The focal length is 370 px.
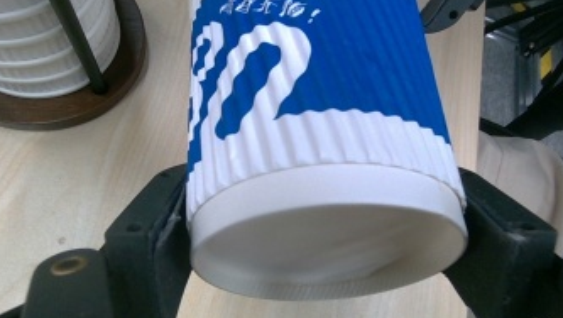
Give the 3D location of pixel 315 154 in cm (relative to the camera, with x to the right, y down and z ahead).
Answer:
(0.6, -0.1, 6.1)

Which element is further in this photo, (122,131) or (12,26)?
(122,131)

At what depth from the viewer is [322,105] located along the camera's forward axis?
2.53 inches

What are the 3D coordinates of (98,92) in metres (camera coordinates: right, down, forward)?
(-0.095, -0.035, 0.190)

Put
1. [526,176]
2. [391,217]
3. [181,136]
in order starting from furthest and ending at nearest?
[526,176] → [181,136] → [391,217]

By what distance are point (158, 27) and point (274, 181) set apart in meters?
0.201

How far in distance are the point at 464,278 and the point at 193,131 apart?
6.7 centimetres

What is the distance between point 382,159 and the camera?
2.42 inches

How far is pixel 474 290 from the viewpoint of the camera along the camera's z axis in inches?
3.04

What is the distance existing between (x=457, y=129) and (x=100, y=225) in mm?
241

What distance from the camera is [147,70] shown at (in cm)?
21.7

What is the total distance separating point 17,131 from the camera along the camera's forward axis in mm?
187

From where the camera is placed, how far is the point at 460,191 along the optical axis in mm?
70

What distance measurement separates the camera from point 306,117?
6.4cm

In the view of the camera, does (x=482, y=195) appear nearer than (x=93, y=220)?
Yes

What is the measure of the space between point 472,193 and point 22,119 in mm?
200

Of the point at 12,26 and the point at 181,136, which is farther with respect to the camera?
the point at 181,136

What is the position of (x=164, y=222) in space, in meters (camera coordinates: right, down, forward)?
(-0.023, 0.013, 0.073)

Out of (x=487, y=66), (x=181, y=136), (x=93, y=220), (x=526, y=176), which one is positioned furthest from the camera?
(x=487, y=66)

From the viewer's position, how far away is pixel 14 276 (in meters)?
0.168

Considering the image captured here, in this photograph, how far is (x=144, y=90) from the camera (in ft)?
0.696

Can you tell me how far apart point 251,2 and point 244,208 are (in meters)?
0.042
